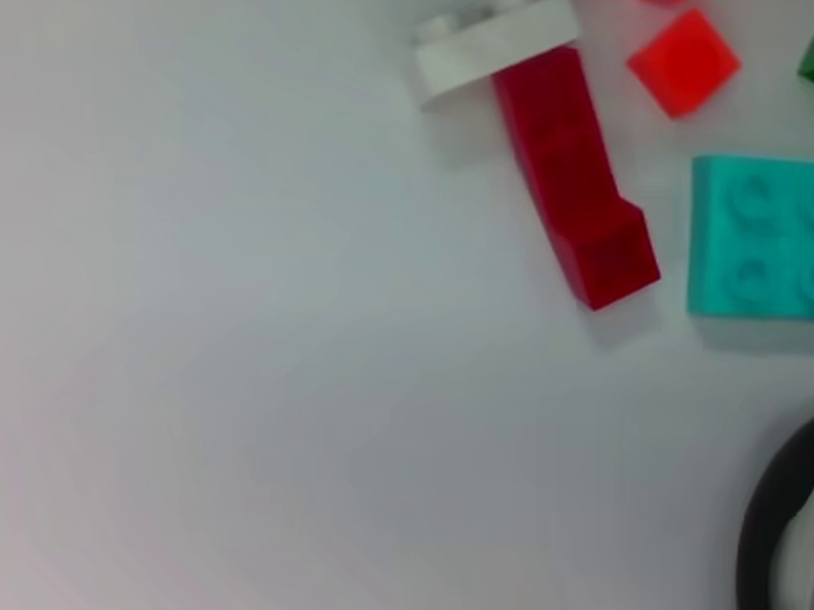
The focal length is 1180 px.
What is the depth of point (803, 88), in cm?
25.4
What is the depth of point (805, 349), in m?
0.25
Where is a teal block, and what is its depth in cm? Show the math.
Pixel: (772, 236)
Endpoints: (767, 320), (773, 159)
Apparent size = sqrt((773 - 767)**2 + (320 - 159)**2) = 161 px
Physical size ~ 3.3 cm
Distance = focal length * physical size / apparent size = 1180 * 3.3 / 161 = 24.2 cm
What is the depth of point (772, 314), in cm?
23.9
